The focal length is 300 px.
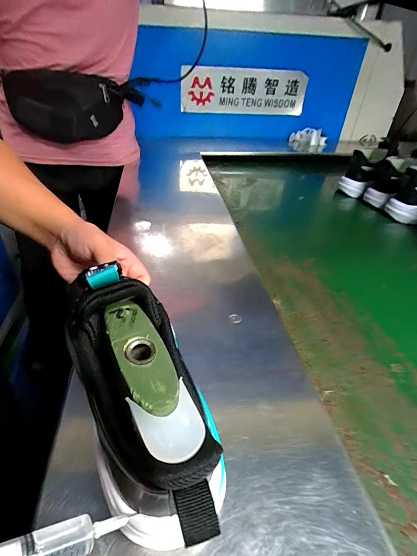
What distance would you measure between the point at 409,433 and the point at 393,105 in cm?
117.9

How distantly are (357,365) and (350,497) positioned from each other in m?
0.165

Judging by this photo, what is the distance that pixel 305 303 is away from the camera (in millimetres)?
436

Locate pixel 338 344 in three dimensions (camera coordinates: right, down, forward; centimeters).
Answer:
(16.3, 8.5, 38.0)

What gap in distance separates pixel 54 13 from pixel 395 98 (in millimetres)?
1054

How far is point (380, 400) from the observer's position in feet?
1.036

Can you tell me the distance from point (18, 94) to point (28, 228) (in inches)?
20.37

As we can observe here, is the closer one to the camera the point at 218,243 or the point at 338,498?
the point at 338,498

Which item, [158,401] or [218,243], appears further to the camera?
[218,243]

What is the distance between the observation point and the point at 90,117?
71.1 cm

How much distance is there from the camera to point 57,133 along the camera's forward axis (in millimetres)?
713

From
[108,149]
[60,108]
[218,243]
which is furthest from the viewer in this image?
[108,149]

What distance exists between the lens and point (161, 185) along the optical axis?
1164mm

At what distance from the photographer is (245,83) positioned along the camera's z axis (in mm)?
1045

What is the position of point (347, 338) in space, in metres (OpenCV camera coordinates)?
(0.178, 0.079, 0.389)

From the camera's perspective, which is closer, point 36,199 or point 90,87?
point 36,199

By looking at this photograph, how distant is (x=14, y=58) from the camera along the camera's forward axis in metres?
0.640

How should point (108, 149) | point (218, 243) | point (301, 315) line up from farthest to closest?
1. point (108, 149)
2. point (218, 243)
3. point (301, 315)

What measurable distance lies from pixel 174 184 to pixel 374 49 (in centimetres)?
74.0

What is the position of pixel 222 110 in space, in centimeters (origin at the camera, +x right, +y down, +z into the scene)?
(4.7, -62.0, 115.1)

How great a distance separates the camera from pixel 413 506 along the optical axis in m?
0.236

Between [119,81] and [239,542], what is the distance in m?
0.900

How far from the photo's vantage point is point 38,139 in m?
0.723
